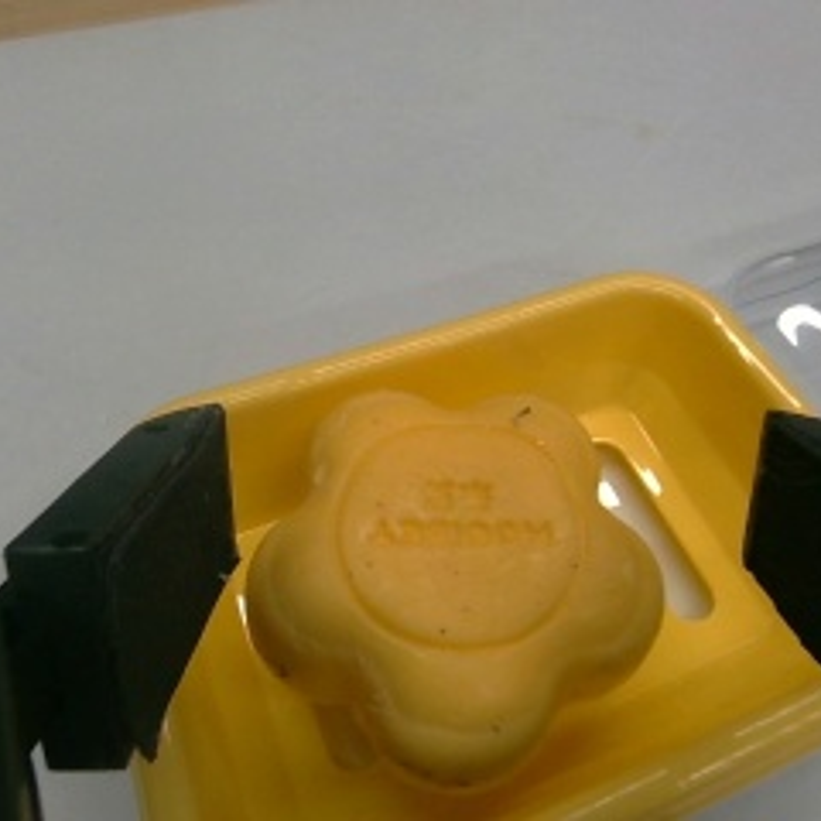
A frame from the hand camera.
the flower-shaped yellow soap seen at <456, 590> physical width (inches): 2
the flower-shaped yellow soap seen at <456, 590>/the yellow dish seen at <620, 347> farther from lens: yellow dish
